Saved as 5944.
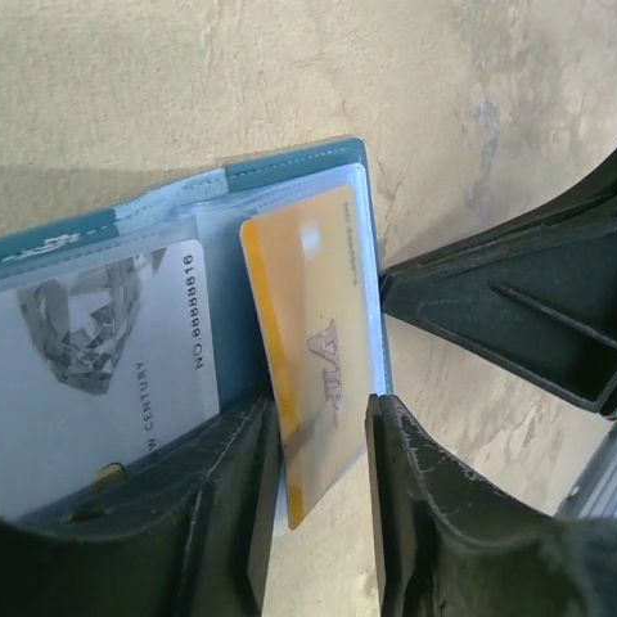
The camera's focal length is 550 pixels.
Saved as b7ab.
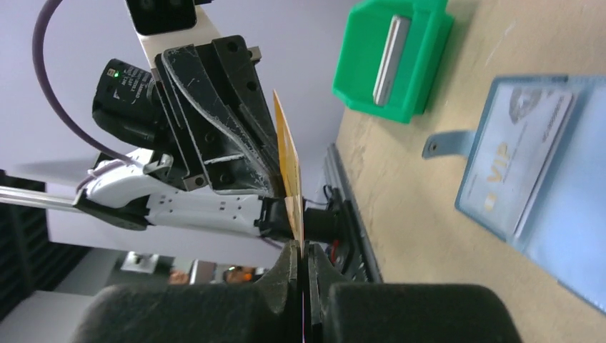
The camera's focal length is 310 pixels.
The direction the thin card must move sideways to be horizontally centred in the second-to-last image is right.
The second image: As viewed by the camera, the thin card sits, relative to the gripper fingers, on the right.
